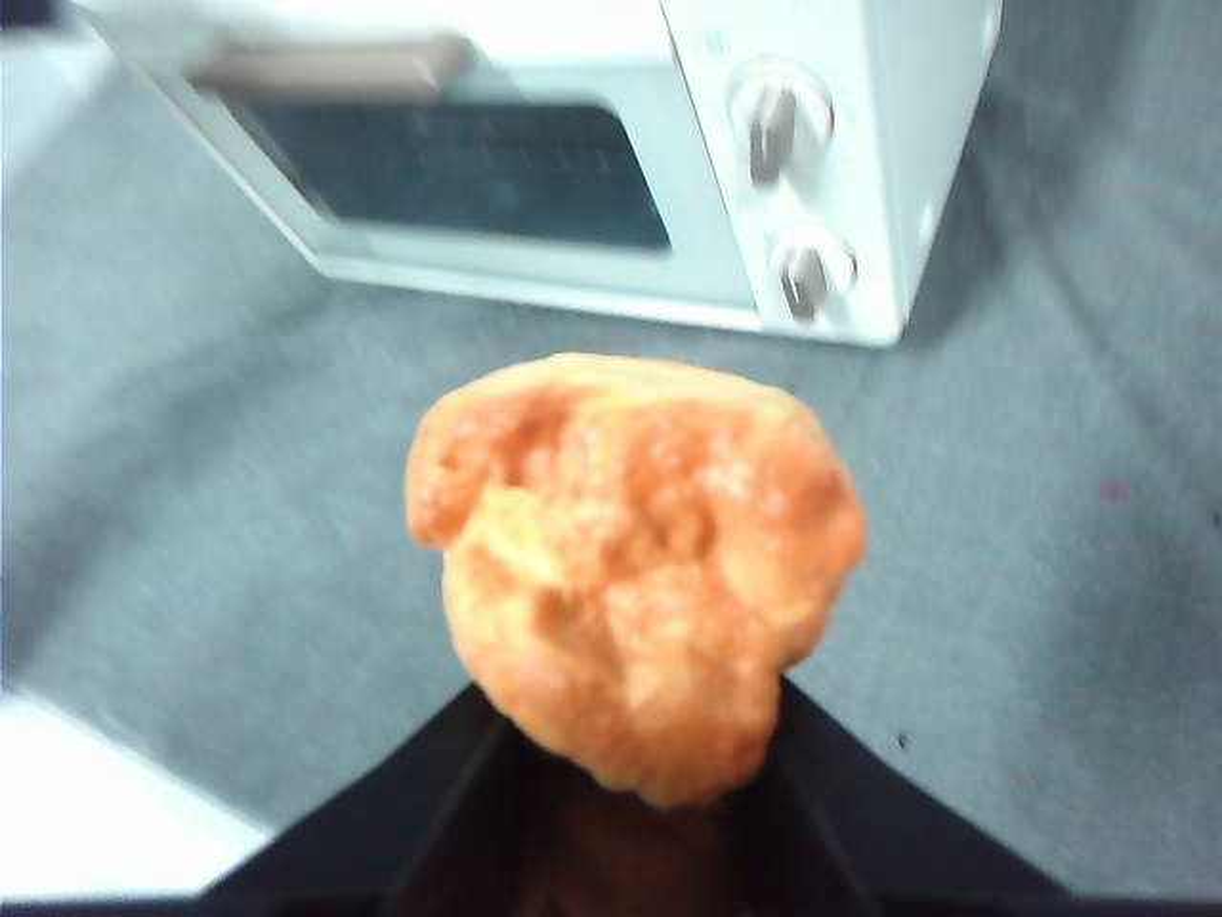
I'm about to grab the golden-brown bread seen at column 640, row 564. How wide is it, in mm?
Around 46 millimetres, I'd say.

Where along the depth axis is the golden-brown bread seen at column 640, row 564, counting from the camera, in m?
That's 0.084 metres.

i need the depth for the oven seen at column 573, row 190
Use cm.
Its depth is about 38.6 centimetres.

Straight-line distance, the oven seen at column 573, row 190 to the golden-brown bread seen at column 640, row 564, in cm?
Estimated: 33.0 centimetres.

